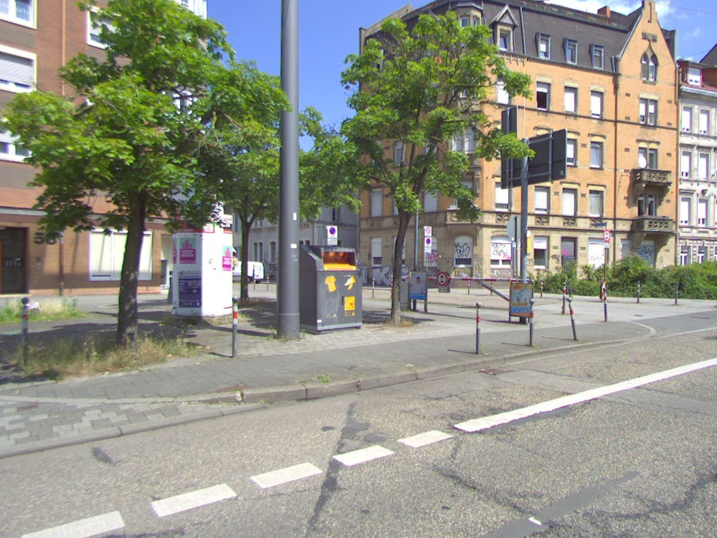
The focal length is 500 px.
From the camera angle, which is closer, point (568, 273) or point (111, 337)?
point (111, 337)

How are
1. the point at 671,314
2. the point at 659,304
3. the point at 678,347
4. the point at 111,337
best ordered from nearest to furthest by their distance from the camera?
the point at 111,337
the point at 678,347
the point at 671,314
the point at 659,304

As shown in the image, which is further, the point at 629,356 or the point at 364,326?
the point at 364,326

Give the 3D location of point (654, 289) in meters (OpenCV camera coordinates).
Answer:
(14.49, 1.00, 23.29)

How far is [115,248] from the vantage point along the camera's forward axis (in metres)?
23.6

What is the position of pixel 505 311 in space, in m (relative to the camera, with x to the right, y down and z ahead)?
(4.76, 1.34, 15.74)

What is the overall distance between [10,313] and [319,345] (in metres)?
8.98

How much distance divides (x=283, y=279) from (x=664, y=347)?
24.9 ft

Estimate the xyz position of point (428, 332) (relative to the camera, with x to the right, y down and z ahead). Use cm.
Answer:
(154, 133, 1070)

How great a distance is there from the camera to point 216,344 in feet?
30.2

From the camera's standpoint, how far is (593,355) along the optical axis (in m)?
8.72

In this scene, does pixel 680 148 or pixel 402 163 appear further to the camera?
pixel 680 148

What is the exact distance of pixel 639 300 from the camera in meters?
20.5

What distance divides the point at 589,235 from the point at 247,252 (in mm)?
26380

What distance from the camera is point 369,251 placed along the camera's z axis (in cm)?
3747

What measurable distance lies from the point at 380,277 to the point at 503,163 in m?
22.8

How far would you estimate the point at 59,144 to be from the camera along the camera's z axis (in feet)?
18.6

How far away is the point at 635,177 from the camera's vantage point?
34701mm

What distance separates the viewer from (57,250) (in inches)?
870

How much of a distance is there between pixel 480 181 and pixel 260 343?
24.9 m

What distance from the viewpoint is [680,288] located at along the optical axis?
74.1 feet

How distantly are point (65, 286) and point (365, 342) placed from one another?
18102mm

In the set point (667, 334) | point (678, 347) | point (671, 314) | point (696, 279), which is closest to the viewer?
point (678, 347)
